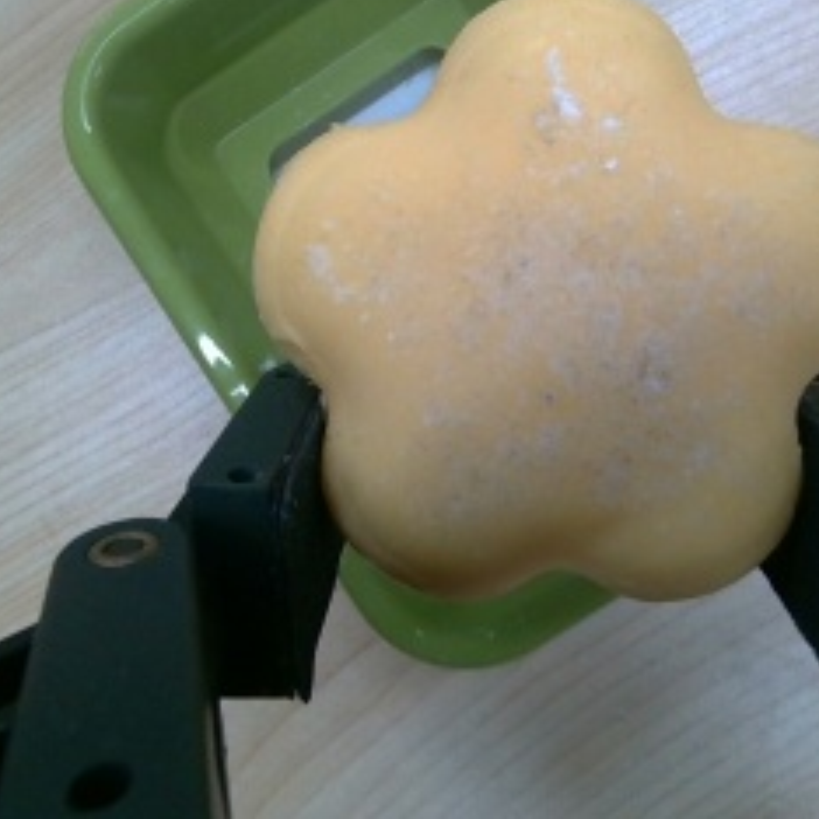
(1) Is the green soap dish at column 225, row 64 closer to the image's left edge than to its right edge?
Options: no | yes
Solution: yes
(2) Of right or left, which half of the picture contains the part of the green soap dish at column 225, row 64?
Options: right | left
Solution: left
